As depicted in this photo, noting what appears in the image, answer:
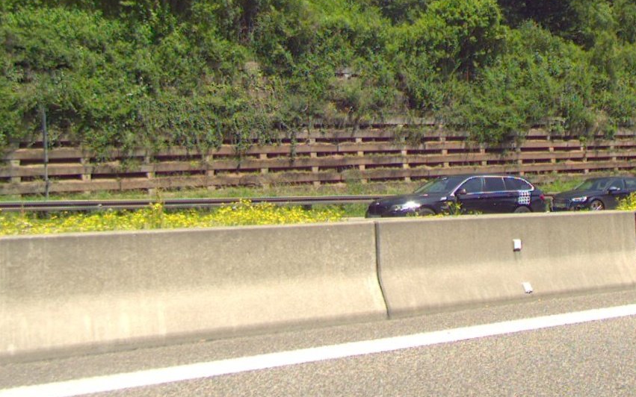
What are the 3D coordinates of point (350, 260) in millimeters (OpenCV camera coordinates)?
(301, 522, 6550)

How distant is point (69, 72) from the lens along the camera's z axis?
27.8 metres

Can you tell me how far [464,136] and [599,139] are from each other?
978 cm

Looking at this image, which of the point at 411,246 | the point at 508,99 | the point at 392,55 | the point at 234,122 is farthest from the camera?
the point at 508,99

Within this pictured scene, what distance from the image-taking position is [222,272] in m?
6.05

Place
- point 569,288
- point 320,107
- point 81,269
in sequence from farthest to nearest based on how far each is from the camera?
1. point 320,107
2. point 569,288
3. point 81,269

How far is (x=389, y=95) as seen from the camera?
3470 centimetres

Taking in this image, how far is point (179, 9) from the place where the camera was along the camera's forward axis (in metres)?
30.8

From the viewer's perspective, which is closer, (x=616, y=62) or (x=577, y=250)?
(x=577, y=250)

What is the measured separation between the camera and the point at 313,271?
6377 mm

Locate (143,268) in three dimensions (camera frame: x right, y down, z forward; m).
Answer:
(-1.32, 0.51, 5.76)

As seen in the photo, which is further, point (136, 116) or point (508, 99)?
point (508, 99)

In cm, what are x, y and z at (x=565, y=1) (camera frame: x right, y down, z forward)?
(2425, -1861, 6999)

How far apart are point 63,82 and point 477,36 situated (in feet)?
67.7

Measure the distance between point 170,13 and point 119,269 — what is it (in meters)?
26.4

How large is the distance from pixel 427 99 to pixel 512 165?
237 inches

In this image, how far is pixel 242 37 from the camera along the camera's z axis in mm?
32329

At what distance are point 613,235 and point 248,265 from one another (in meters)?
4.35

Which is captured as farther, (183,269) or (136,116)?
(136,116)

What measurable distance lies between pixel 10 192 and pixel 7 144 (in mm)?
1872

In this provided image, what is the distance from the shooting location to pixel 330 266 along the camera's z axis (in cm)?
647

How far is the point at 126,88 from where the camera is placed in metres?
28.7

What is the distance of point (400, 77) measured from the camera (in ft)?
116
